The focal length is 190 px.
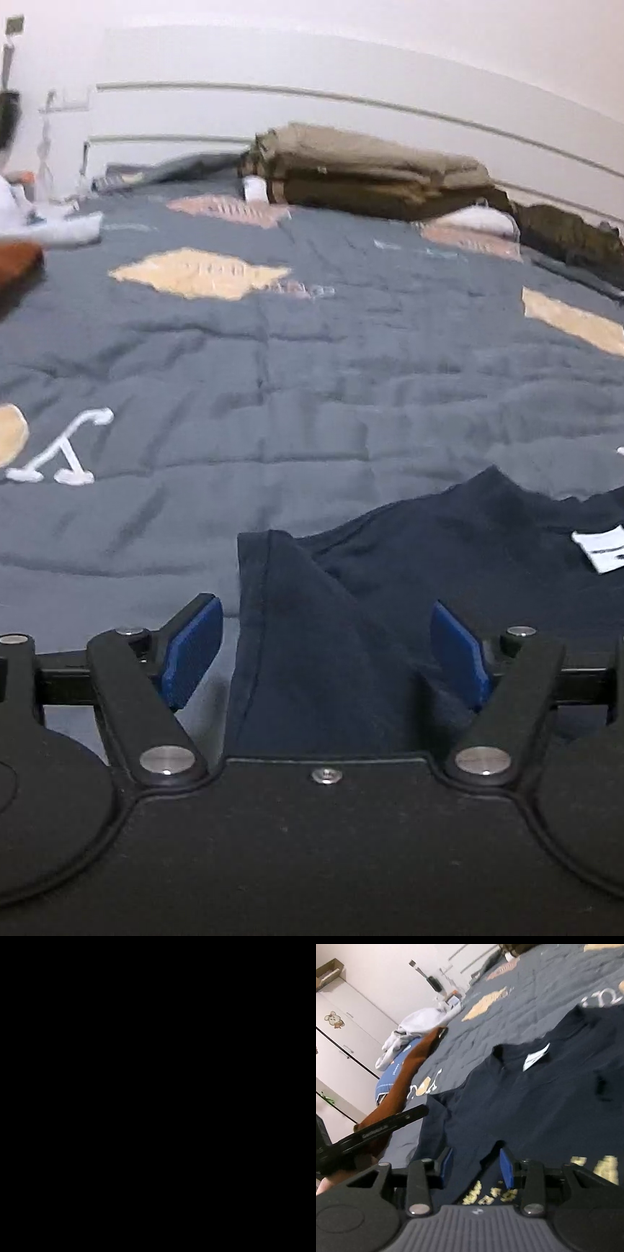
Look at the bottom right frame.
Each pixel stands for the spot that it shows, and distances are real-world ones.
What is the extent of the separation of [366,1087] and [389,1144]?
4.985 feet

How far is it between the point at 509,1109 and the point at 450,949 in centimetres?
167.2

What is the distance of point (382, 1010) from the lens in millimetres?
2066

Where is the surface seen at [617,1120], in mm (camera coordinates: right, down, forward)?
(117, 17, 122)

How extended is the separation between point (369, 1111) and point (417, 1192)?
1.93 meters

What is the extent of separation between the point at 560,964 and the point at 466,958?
120.6 cm

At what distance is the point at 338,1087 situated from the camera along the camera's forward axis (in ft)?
5.10

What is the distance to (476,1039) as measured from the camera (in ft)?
1.53

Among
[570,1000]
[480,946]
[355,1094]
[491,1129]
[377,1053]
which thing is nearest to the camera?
[491,1129]

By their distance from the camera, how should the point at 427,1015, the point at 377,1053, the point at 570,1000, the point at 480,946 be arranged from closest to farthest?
the point at 570,1000
the point at 427,1015
the point at 480,946
the point at 377,1053

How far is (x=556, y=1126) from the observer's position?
0.550ft

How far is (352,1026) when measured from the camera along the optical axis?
1753 mm

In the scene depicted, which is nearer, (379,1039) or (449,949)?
(449,949)

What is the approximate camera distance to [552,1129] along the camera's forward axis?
168mm

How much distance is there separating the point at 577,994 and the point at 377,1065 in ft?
3.38

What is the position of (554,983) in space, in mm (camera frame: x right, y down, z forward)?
(196, -273, 374)

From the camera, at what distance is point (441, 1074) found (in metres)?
0.49

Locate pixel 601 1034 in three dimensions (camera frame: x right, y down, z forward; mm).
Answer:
(150, -75, 179)

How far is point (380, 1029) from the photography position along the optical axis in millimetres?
2009

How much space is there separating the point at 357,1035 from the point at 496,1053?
202.7 cm

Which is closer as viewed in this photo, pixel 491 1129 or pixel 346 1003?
pixel 491 1129

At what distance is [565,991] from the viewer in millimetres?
315

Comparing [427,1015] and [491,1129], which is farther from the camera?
[427,1015]
